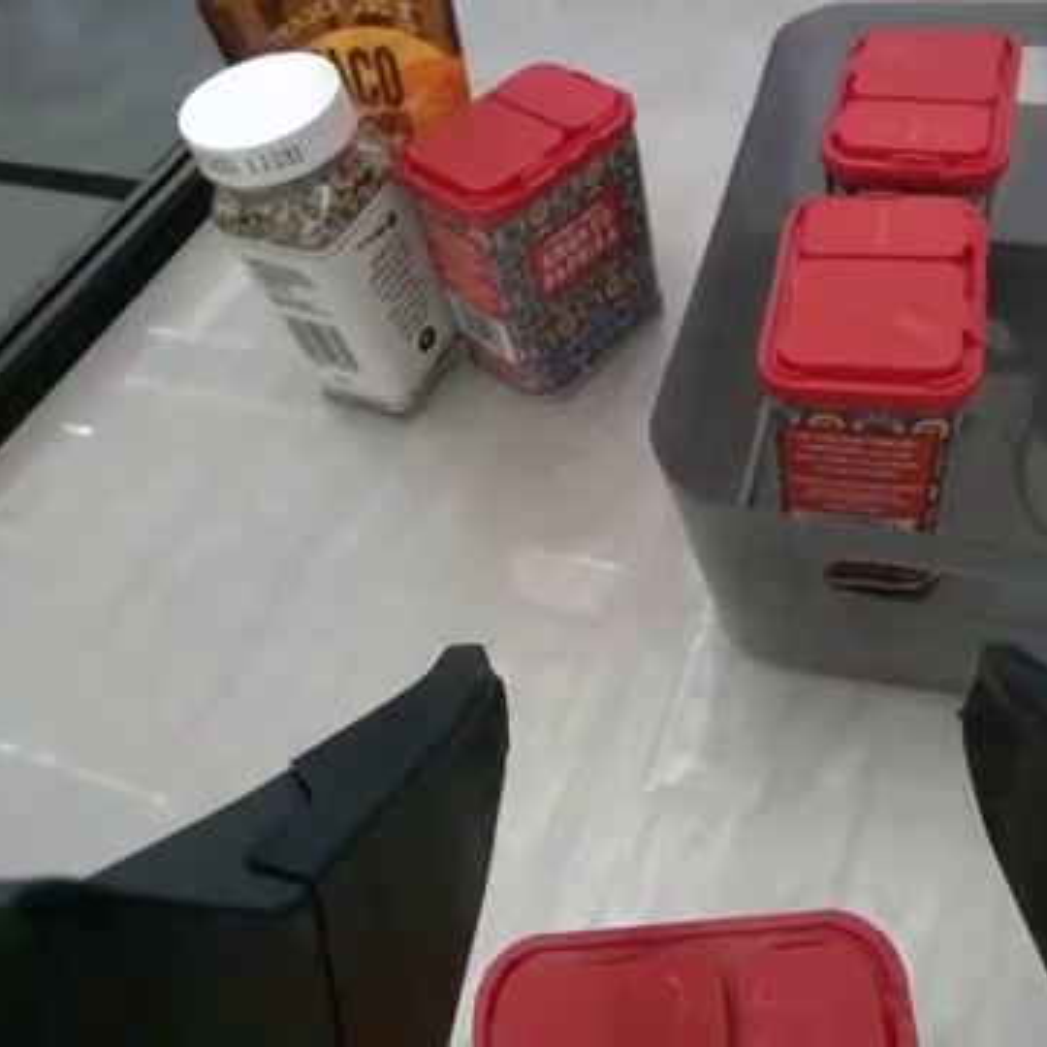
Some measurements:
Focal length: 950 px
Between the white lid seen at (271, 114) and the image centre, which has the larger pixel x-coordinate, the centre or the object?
The centre.
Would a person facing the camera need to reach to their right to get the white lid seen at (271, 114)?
Yes.
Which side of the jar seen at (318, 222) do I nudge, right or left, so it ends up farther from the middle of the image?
Right.
